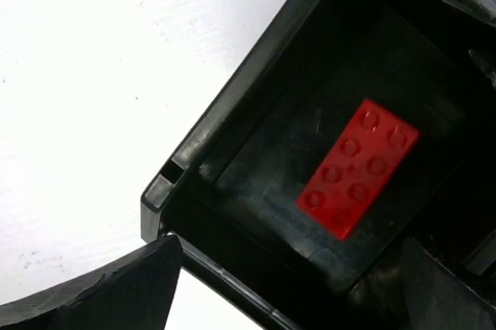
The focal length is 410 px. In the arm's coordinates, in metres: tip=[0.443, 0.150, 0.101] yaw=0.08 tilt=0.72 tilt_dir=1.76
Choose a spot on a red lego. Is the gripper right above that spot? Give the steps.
Red lego: pixel (375, 141)
Going straight down, the gripper lands at: (309, 206)
Offset right in the image ≈ 0.033 m
Offset up in the image ≈ 0.036 m
Image right, in the arm's axes = (cos(yaw), sin(yaw)) = (cos(0.08), sin(0.08)) = (0.997, 0.080)
Image up, in the arm's axes = (-sin(yaw), cos(yaw)) = (-0.080, 0.997)
Move = offset right * image right + offset up * image up = 0.033 * (0.997, 0.080) + 0.036 * (-0.080, 0.997) = (0.030, 0.039) m
Goal = tip + move = (0.443, 0.150) + (0.030, 0.039) = (0.473, 0.189) m
Distance to move = sqrt(0.030^2 + 0.039^2) = 0.049 m
Lined up (within 0.02 m)? 0.049 >= 0.02, so no
